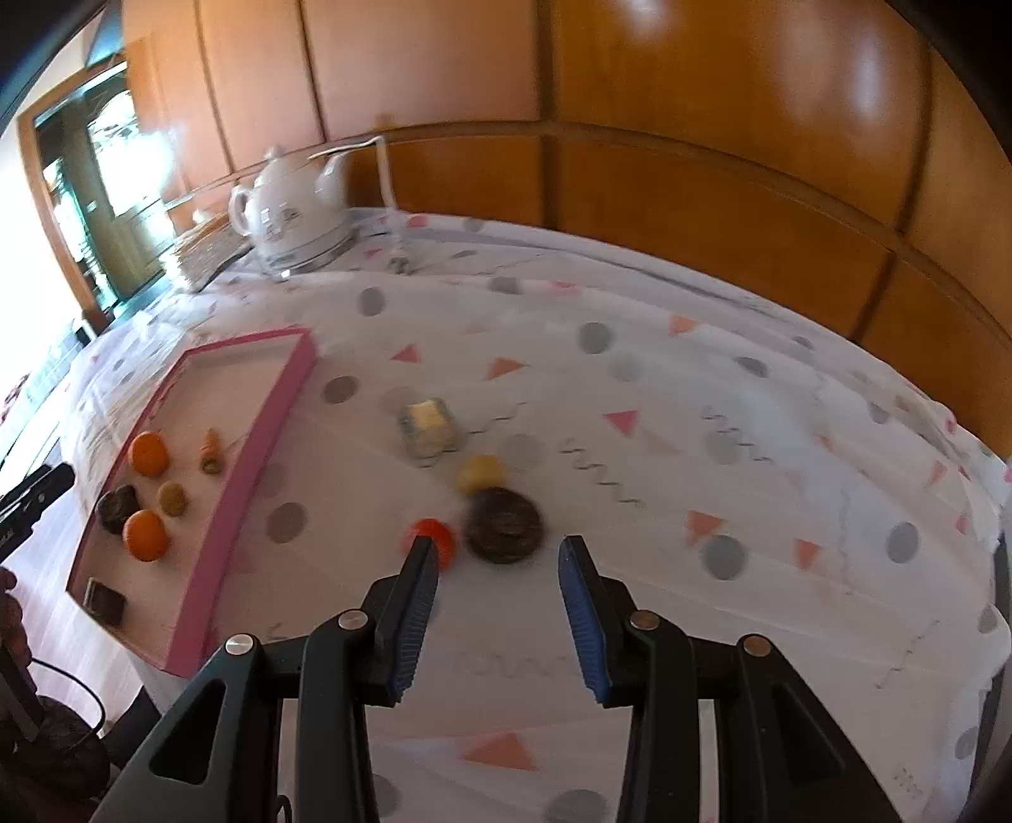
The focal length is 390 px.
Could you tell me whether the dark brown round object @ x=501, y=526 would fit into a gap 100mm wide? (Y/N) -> Y
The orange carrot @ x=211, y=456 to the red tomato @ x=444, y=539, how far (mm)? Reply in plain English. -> That's roughly 195mm.
